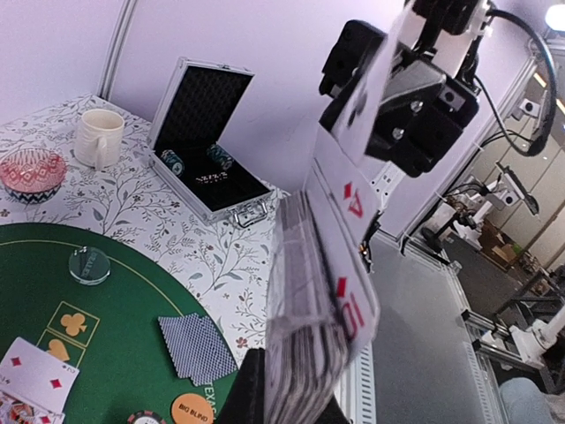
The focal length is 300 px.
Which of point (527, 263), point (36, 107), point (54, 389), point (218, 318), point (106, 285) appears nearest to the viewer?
point (54, 389)

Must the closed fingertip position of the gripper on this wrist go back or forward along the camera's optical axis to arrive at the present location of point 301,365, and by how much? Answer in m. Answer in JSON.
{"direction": "back", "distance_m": 0.044}

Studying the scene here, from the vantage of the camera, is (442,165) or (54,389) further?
(442,165)

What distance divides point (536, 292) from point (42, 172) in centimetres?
462.2

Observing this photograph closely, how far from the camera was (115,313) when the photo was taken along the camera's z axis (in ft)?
1.068

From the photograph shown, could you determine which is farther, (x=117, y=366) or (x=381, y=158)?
(x=117, y=366)

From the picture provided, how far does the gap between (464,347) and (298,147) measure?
27.17 inches

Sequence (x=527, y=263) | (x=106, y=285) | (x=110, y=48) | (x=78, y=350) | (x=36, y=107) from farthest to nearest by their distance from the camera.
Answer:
(x=527, y=263)
(x=110, y=48)
(x=36, y=107)
(x=106, y=285)
(x=78, y=350)

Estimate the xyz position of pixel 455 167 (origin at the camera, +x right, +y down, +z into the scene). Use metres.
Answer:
(0.496, -0.116, 0.748)

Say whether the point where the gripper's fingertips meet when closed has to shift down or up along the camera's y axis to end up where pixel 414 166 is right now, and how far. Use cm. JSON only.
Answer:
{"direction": "up", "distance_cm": 7.9}

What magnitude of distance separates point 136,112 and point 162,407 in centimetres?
79.3

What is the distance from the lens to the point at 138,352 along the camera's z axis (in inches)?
11.89

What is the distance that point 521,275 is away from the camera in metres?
4.233

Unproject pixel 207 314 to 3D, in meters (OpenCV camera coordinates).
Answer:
(-0.102, 0.148, 0.397)

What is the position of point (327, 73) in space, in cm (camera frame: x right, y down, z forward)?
(3.3, -9.4, 19.4)

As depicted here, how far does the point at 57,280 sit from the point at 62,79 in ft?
1.824

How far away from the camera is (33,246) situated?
320mm

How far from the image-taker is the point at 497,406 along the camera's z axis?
1.559ft

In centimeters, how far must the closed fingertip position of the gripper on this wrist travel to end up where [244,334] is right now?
33.7

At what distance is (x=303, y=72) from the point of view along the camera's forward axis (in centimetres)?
69.4

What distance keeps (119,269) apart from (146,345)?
0.395 feet

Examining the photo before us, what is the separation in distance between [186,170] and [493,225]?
5.042 m

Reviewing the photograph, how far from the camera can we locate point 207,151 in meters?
0.715

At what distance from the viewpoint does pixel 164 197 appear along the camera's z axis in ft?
1.801

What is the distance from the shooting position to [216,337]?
1.202 ft

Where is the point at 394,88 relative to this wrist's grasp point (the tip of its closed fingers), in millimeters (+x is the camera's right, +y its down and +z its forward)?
(55, -110, 37)

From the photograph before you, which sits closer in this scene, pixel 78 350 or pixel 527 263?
pixel 78 350
